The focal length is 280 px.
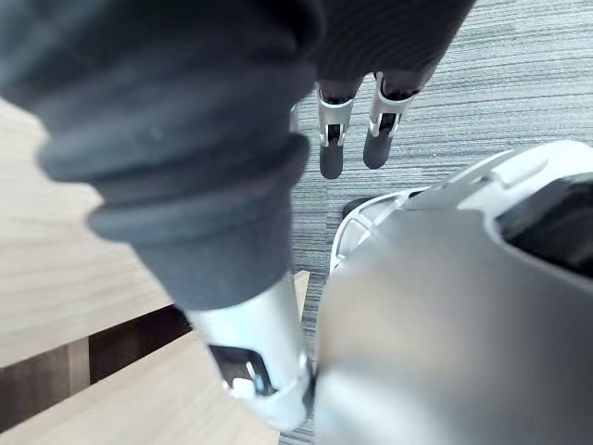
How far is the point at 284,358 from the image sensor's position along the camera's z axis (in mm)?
60

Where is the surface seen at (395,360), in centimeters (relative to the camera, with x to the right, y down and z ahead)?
(2.7, 3.1, 6.9)

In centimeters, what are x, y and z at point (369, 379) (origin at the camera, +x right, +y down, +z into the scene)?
(2.0, 3.6, 6.9)

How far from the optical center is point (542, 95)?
1.590 ft

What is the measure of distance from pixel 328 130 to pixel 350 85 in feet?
0.16

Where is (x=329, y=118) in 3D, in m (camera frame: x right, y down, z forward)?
(0.024, -0.066, 0.159)

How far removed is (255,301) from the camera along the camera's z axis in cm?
6.0

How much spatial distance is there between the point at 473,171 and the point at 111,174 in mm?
177

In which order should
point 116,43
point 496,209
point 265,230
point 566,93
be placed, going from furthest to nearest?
point 566,93 → point 496,209 → point 265,230 → point 116,43

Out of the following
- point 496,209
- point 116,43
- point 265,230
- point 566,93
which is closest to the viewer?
point 116,43

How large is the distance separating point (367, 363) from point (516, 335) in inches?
1.37

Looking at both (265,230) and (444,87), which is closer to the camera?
(265,230)

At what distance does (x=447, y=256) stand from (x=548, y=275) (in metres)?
0.03

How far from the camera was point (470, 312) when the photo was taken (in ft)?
0.24

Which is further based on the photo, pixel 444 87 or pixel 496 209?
pixel 444 87

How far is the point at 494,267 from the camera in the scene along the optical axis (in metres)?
0.08

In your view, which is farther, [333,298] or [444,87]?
[444,87]

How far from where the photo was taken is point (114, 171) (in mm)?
46

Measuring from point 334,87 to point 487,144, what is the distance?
0.53 meters

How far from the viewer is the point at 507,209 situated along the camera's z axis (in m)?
0.10

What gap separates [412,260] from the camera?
0.322 feet

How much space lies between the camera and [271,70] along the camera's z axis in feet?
0.16

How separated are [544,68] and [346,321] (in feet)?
2.18
